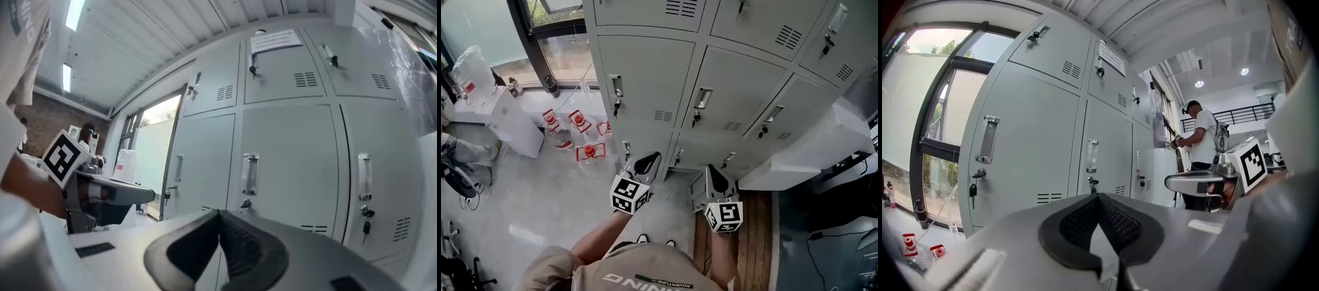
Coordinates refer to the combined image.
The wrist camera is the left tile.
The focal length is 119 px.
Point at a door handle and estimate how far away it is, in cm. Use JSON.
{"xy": [250, 174], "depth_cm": 31.6}
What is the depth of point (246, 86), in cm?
40.0
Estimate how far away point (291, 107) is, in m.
0.306
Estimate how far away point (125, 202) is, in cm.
14.8
